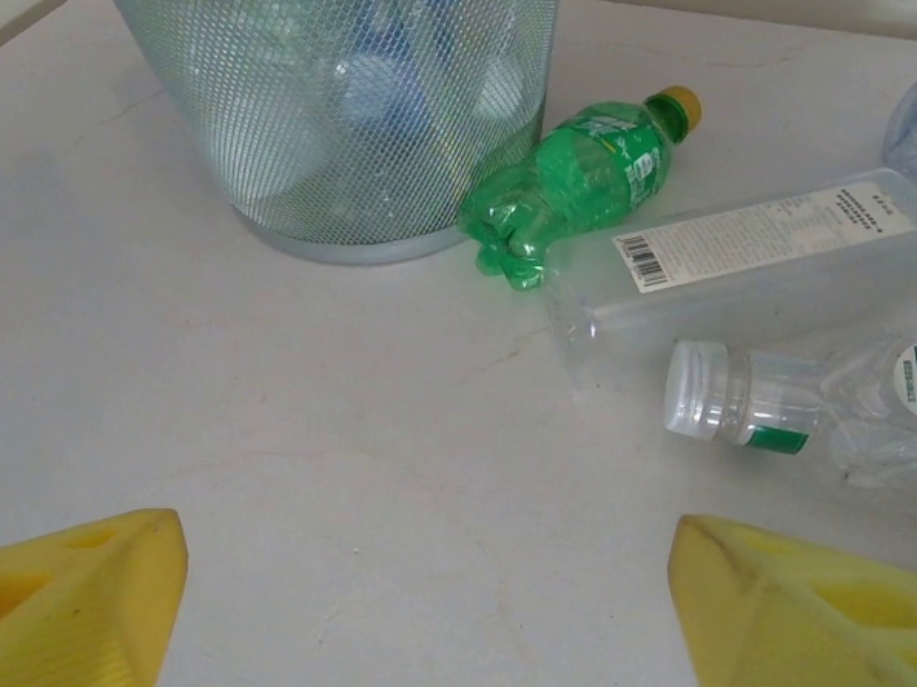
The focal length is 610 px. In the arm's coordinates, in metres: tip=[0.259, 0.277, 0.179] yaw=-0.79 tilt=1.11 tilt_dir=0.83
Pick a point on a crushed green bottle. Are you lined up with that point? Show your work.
Crushed green bottle: pixel (578, 171)
Spot straight below the gripper: (465, 678)
Gap right in the image ≈ 0.065 m
Gap up in the image ≈ 0.212 m
Image right, in the arm's axes = (cos(yaw), sin(yaw)) = (cos(-0.79), sin(-0.79)) = (0.704, -0.710)
Image up, in the arm's axes = (-sin(yaw), cos(yaw)) = (0.710, 0.704)
Move = gap right * image right + gap up * image up = 0.065 * (0.704, -0.710) + 0.212 * (0.710, 0.704) = (0.196, 0.103) m
New position = tip + move = (0.259, 0.277) + (0.196, 0.103) = (0.455, 0.380) m
Distance to move = sqrt(0.196^2 + 0.103^2) = 0.221 m
Lined up (within 0.02 m)? 0.221 >= 0.02, so no
